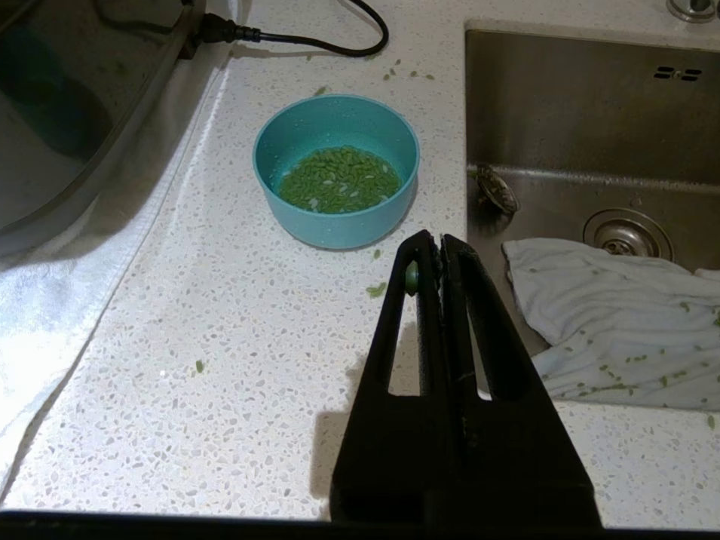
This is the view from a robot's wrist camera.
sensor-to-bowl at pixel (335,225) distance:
28.5cm.
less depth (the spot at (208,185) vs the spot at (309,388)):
The spot at (309,388).
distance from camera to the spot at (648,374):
45.3cm.
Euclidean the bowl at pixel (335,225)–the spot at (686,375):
39.9cm.
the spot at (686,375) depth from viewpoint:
45.5cm.
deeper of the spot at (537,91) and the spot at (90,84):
The spot at (537,91).
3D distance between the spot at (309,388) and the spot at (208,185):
17.1cm.
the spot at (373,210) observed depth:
28.0cm.
